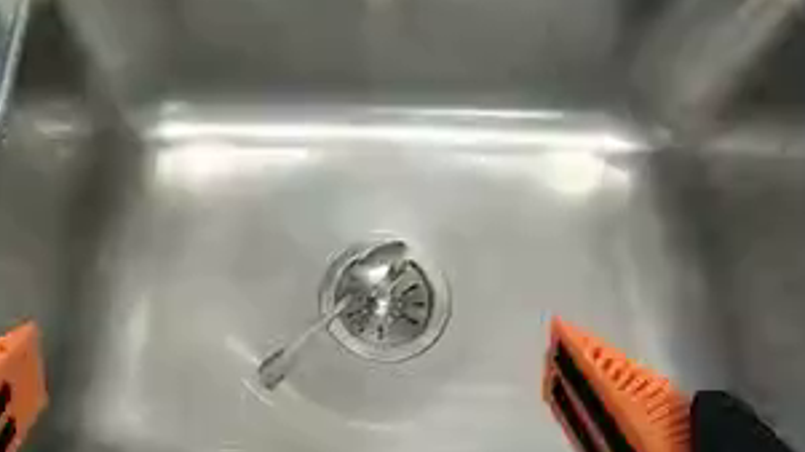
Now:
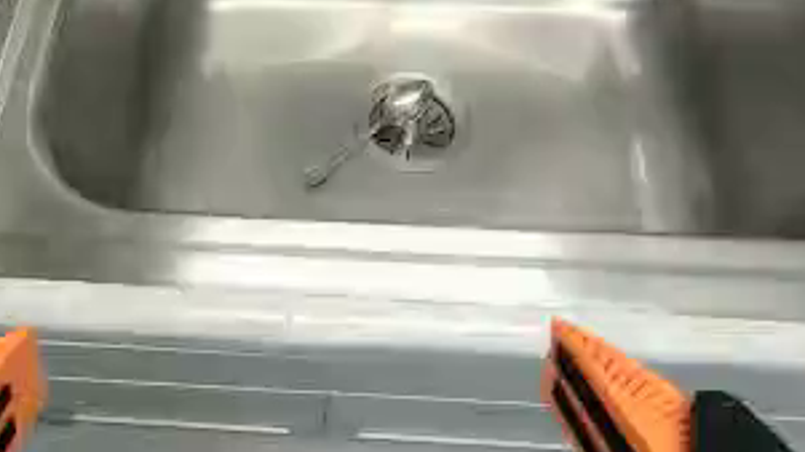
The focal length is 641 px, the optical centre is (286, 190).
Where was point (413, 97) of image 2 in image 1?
[386, 264]
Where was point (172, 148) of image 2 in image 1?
[109, 337]
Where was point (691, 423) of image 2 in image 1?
on the gripper
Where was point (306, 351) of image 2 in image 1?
out of view
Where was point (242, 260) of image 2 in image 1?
out of view
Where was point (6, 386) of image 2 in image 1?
on the gripper
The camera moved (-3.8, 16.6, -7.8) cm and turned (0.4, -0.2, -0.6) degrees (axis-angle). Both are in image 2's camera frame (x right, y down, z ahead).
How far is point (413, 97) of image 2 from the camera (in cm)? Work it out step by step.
In image 1: (386, 264)
Lens distortion: small
With the camera's turn undone = (386, 264) rotated by (-0.4, 0.2, 0.6) degrees = (388, 270)
Parallax in y = 270 - 97 = 173 px
Pixels from centre = 270 - 190 = 80 px
Depth = (focal length * move down - pixels from centre * move ahead) / parallax = (641 * 16.6 - 80 * (-7.8)) / 173 = (10640.6 - (-624)) / 173 = 11264.6 / 173 = 65.1 cm
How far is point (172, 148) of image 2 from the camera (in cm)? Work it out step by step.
In image 1: (109, 337)
Lens distortion: small
With the camera's turn undone = (109, 337) rotated by (-0.4, 0.2, 0.6) degrees = (110, 340)
Parallax in y = 340 - 148 = 192 px
Pixels from centre = 340 - 190 = 150 px
Depth = (focal length * move down - pixels from centre * move ahead) / parallax = (641 * 16.6 - 150 * (-7.8)) / 192 = (10640.6 - (-1170)) / 192 = 11810.6 / 192 = 61.5 cm
